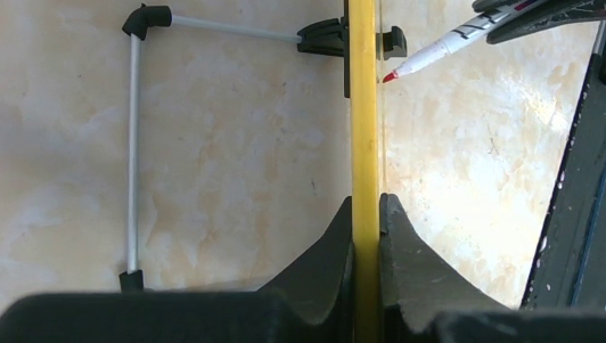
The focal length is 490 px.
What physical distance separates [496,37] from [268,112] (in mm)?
140

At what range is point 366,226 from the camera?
0.108 m

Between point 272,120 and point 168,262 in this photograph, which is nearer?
point 168,262

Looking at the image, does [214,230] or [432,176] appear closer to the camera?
[214,230]

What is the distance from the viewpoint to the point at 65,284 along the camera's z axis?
25.4cm

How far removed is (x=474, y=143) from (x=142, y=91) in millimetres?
250

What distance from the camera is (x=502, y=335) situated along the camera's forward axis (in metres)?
0.031

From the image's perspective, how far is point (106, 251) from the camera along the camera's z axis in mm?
261

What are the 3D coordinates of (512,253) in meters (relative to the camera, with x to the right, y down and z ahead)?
(0.179, 0.071, 0.405)

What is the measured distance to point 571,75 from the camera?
17.53 inches

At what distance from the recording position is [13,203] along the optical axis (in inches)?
9.59

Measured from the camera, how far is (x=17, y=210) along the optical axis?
24.4 cm

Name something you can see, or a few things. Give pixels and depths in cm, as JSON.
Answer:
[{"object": "tabletop", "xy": [5, 7], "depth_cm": 24.0}]

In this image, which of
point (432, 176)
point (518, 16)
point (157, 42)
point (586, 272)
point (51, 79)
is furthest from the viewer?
point (586, 272)

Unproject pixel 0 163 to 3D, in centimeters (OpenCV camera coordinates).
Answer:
(-13.5, -0.4, 24.1)

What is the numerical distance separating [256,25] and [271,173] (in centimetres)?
8.9

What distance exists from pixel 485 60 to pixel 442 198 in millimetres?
124

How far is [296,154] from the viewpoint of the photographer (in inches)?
12.18
